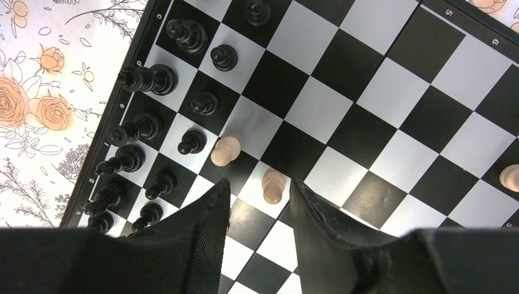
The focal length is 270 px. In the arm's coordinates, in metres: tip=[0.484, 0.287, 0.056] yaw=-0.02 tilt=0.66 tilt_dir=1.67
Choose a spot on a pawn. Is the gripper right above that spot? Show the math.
Pawn: pixel (227, 147)
Spot straight below the gripper: (265, 167)
Error right in the image ≈ -0.022 m
Error up in the image ≈ 0.016 m
Image right, in the arm's axes = (cos(yaw), sin(yaw)) = (cos(-0.02), sin(-0.02)) = (1.000, -0.020)
Image up, in the arm's axes = (-sin(yaw), cos(yaw)) = (0.020, 1.000)
Move = error right × image right + error up × image up = -0.022 × (1.000, -0.020) + 0.016 × (0.020, 1.000) = (-0.022, 0.016) m
Goal = tip + move = (0.484, 0.287) + (-0.022, 0.016) = (0.462, 0.303) m
Length of the move = √((-0.022)² + 0.016²) = 0.027 m
Lined up (within 0.02 m)? 0.027 ≥ 0.02, so no
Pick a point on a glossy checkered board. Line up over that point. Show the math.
Glossy checkered board: pixel (366, 94)
Spot straight below the gripper: (265, 167)
Error right in the image ≈ 0.063 m
Error up in the image ≈ 0.047 m
Image right, in the arm's axes = (cos(yaw), sin(yaw)) = (cos(-0.02), sin(-0.02)) = (1.000, -0.020)
Image up, in the arm's axes = (-sin(yaw), cos(yaw)) = (0.020, 1.000)
Move = error right × image right + error up × image up = 0.063 × (1.000, -0.020) + 0.047 × (0.020, 1.000) = (0.064, 0.046) m
Goal = tip + move = (0.484, 0.287) + (0.064, 0.046) = (0.548, 0.333) m
Length of the move = √(0.064² + 0.046²) = 0.079 m
Lined up to begin with (within 0.02 m)? 0.079 ≥ 0.02, so no
